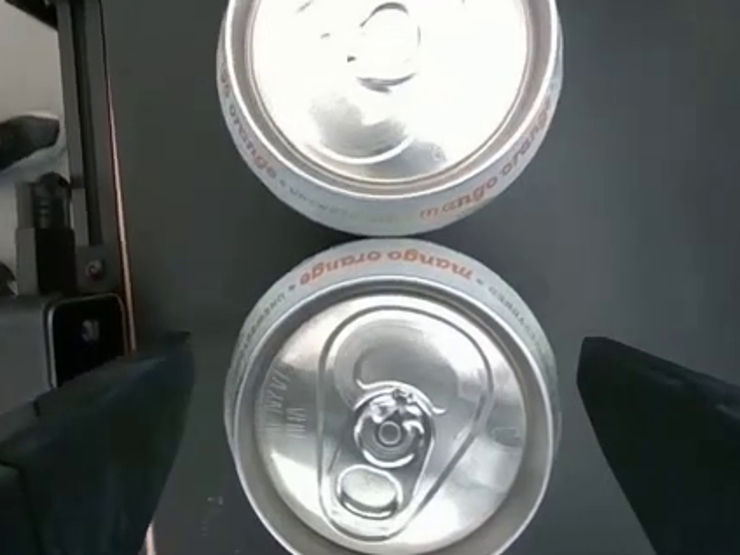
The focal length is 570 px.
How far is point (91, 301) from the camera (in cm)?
20.9
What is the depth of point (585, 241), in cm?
21.2
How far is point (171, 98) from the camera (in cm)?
22.6
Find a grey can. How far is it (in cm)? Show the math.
Position in the image: (393, 383)
Edge pixels: (225, 403), (557, 399)
Size in pixels = √((557 − 225)² + (403 − 399)²) = 332 px
True size ≈ 5.7 cm
Depth = focal length × true size / size in pixels = 570 × 5.7 / 332 = 9.8 cm
